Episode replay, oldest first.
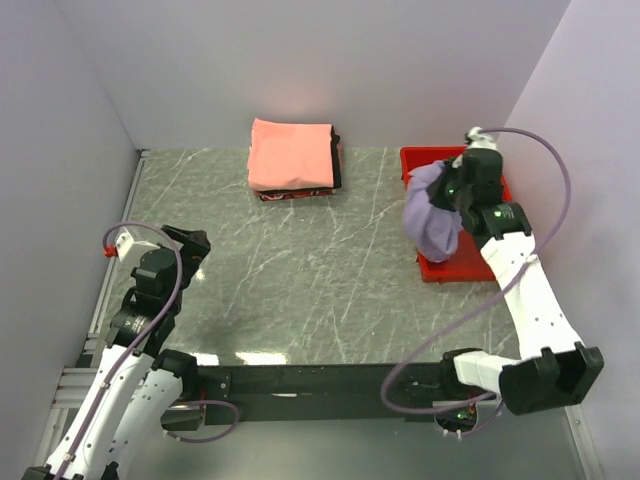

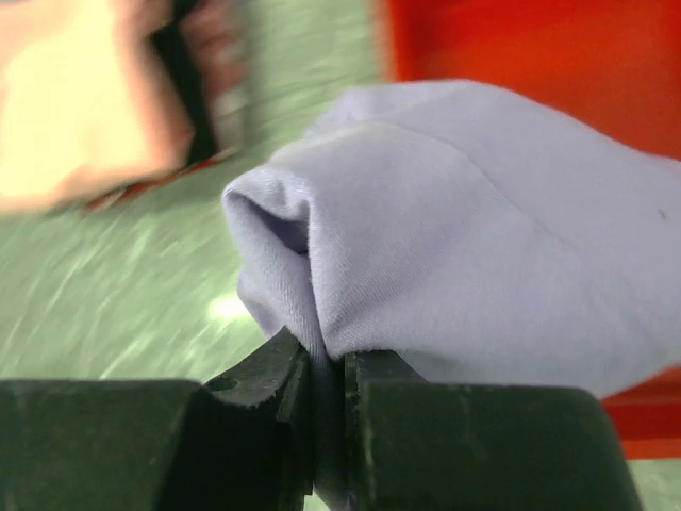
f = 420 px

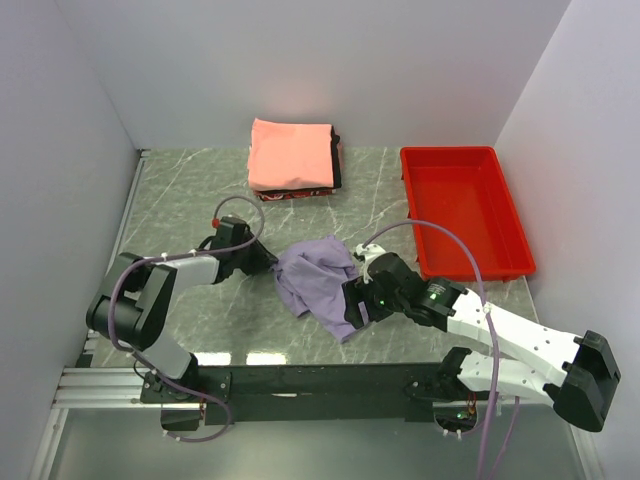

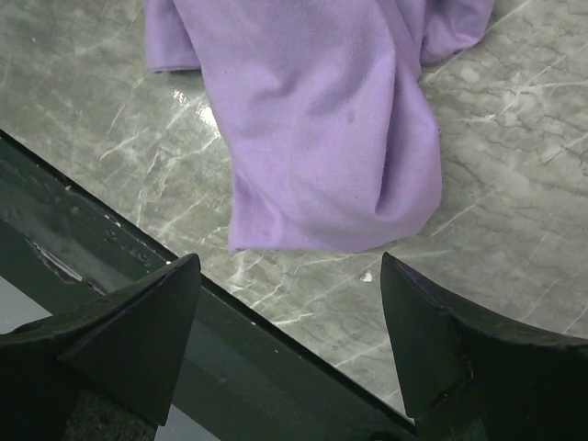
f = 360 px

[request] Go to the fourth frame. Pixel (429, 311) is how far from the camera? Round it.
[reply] 9 centimetres
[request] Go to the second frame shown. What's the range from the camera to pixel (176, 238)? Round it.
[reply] 50 centimetres
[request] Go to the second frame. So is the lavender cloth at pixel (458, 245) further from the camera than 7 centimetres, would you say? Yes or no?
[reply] yes
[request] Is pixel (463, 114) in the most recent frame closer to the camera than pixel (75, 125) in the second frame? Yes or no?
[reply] yes
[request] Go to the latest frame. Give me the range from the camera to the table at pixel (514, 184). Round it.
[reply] 20 centimetres
